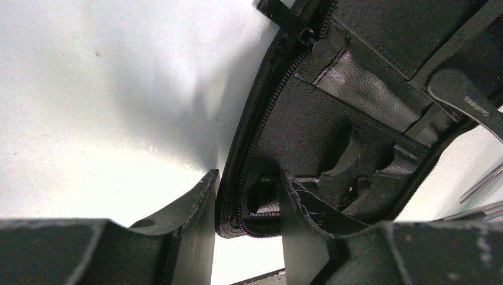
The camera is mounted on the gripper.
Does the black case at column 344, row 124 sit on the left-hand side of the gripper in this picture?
no
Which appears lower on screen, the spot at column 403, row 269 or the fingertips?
the spot at column 403, row 269
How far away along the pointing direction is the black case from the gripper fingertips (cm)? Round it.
3 cm
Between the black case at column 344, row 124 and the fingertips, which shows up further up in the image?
the black case at column 344, row 124
